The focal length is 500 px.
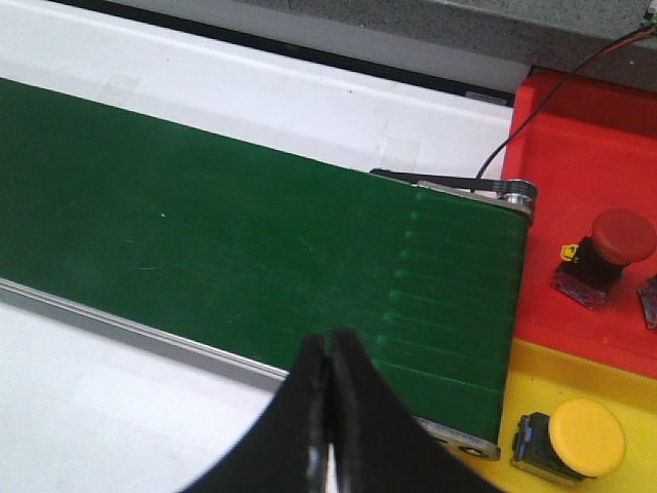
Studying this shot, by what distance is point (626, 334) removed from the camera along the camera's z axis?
1.182ft

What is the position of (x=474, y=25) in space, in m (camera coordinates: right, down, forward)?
(0.120, -0.168, 0.407)

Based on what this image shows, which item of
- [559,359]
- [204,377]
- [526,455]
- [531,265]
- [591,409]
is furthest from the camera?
[531,265]

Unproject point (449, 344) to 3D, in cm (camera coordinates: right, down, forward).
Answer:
(7.1, 6.3, 29.1)

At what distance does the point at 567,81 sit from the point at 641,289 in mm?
180

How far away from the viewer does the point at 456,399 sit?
0.276m

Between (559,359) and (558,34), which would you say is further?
(558,34)

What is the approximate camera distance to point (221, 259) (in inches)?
12.58

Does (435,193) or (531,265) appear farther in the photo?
(531,265)

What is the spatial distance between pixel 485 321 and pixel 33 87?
37.2 cm

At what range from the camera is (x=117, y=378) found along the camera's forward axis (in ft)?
1.154

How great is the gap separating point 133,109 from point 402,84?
0.256 m

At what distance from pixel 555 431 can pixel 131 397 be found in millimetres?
263

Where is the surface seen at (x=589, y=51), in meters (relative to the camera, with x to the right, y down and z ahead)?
(0.204, -0.141, 0.394)

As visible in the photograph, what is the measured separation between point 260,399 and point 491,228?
191 mm

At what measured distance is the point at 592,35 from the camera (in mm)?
383

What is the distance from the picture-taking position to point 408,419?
77 millimetres

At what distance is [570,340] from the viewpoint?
32.8 cm

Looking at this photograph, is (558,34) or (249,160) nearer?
(249,160)

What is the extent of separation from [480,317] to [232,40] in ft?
1.253

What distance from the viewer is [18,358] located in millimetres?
359

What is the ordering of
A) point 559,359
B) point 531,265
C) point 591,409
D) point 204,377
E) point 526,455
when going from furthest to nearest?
point 531,265, point 204,377, point 559,359, point 526,455, point 591,409

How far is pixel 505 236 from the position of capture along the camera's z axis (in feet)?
1.064
